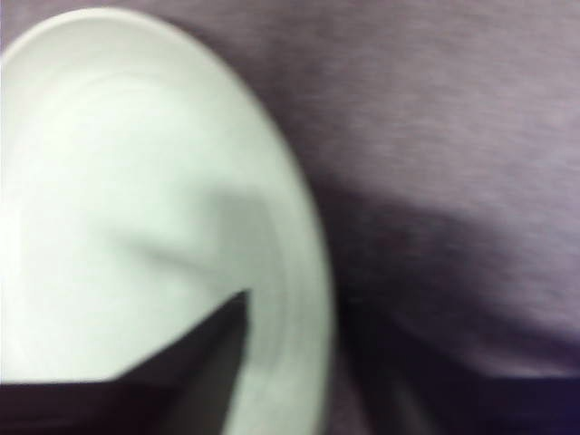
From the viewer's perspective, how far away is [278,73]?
13.2 centimetres

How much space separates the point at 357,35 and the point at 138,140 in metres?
0.087

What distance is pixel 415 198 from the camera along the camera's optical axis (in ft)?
0.384

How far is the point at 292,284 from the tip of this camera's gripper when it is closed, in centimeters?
0.6

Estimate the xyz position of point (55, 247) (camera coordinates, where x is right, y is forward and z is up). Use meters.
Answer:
(-0.107, 0.183, -0.013)

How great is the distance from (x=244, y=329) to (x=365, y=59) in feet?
0.287

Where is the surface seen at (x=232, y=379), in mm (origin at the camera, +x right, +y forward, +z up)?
(-17, 111, -43)

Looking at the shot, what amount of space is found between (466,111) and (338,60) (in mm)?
40

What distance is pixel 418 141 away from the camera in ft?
0.385

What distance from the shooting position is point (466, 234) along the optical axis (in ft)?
0.363

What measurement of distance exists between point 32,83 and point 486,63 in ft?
0.560

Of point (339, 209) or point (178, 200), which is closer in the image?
point (339, 209)

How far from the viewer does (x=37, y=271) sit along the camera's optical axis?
19.1 cm

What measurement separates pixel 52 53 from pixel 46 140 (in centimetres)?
3.8

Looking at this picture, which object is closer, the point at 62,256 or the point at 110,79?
the point at 110,79

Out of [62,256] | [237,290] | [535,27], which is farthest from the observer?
[62,256]

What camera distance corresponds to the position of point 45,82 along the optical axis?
0.168 meters

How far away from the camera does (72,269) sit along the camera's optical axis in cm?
17.9

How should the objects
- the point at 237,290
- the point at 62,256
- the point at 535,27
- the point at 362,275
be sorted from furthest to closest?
the point at 62,256 > the point at 237,290 > the point at 362,275 > the point at 535,27

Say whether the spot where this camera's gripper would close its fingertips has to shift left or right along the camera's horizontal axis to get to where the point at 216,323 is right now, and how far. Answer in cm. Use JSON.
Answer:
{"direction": "left", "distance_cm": 2.0}

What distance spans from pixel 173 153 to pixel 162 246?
1.51 inches

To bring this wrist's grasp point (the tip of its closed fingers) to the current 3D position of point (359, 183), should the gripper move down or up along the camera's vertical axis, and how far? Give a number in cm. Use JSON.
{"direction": "up", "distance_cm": 3.7}

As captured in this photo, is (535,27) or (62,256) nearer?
(535,27)

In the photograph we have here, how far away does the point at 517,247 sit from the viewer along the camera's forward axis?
108mm

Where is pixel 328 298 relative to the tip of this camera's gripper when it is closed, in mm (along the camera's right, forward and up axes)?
(10, -5, 2)

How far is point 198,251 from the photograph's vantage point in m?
0.155

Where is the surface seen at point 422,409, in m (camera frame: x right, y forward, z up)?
(0.022, 0.073, -0.034)
